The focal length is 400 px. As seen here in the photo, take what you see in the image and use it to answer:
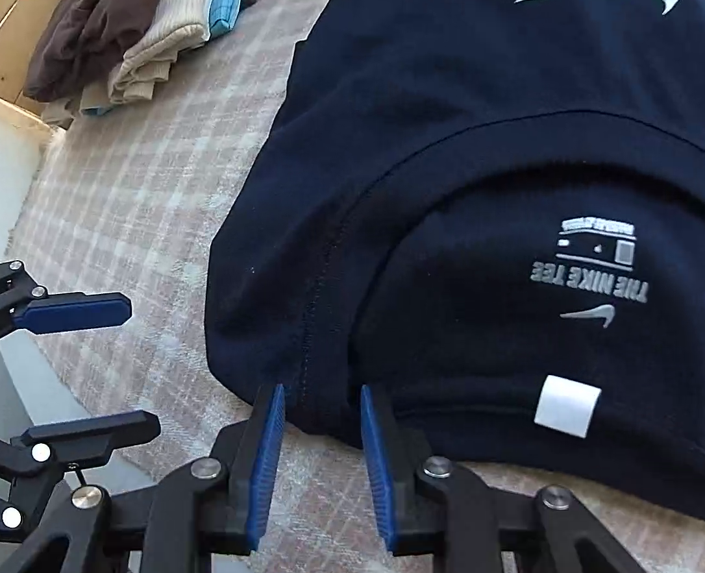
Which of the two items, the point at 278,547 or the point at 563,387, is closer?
the point at 563,387

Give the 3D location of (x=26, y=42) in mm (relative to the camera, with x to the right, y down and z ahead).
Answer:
(-432, -338, 325)

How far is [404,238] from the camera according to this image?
4.96 inches

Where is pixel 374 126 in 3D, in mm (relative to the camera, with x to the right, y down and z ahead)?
(9, -61, 145)

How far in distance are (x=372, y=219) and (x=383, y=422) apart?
65 millimetres

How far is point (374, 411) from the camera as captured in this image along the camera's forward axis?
101 mm

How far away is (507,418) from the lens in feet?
0.367

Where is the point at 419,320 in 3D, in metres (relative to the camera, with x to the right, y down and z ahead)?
(0.021, 0.011, 0.124)

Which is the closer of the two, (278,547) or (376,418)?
(376,418)

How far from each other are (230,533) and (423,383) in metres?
0.081

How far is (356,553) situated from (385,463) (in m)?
0.079

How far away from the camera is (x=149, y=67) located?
24.9 cm

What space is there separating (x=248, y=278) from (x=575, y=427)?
0.129 meters

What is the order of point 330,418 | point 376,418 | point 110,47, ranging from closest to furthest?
1. point 376,418
2. point 330,418
3. point 110,47

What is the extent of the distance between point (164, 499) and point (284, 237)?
10.6cm

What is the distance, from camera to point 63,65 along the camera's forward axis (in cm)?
23.0

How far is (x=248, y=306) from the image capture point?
15.5 centimetres

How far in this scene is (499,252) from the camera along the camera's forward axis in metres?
0.108

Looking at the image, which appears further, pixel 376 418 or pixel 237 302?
pixel 237 302

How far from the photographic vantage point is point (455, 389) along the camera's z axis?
118 mm

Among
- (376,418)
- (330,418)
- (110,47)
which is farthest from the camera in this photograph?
(110,47)

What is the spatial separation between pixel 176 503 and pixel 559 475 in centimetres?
11.1

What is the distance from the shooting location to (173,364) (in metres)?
0.200
